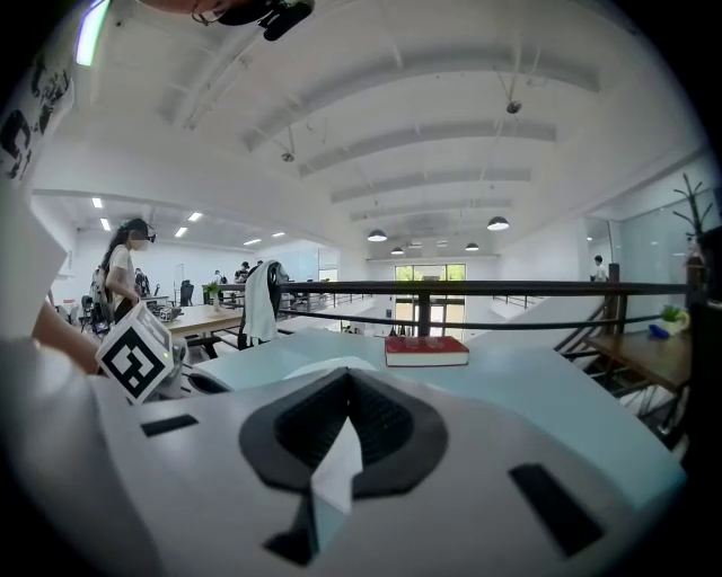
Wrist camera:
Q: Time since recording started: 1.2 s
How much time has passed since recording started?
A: 1.2 seconds have passed since recording started.
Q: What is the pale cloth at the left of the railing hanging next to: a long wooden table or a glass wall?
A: The pale cloth is hanging next to a long wooden table.
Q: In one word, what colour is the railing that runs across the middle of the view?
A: Black
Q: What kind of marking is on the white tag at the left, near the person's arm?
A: A black-and-white square marker pattern
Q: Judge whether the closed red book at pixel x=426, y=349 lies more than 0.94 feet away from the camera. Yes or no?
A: yes
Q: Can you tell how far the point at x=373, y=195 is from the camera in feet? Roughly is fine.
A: Depth: 14 feet.
